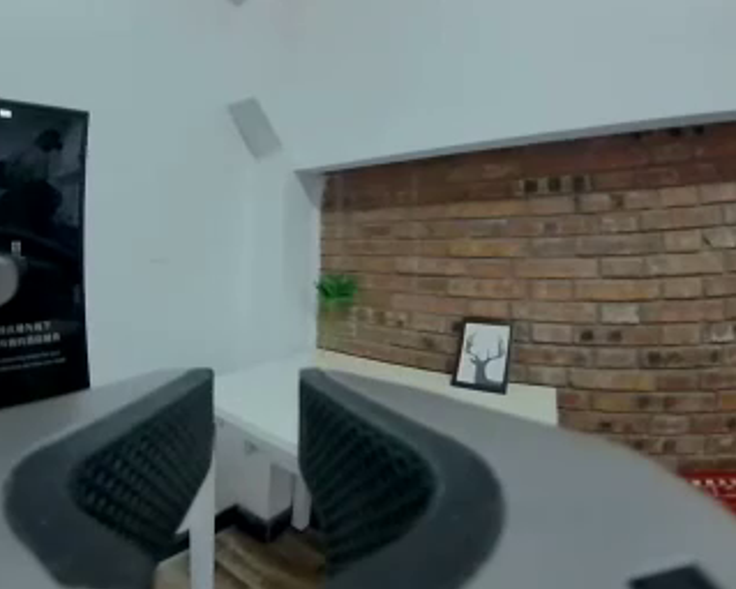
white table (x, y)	column 280, row 398
